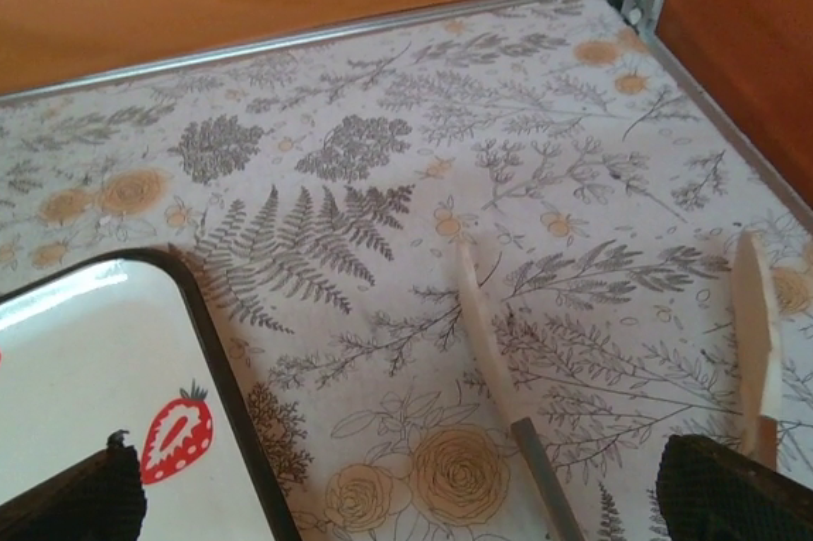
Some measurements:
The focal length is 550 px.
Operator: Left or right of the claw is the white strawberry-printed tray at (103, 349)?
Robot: left
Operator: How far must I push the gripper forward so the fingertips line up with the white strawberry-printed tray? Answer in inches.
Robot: 5.8 inches
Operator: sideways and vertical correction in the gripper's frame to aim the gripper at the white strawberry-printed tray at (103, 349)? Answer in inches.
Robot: 5.5 inches to the left, then 2.9 inches down
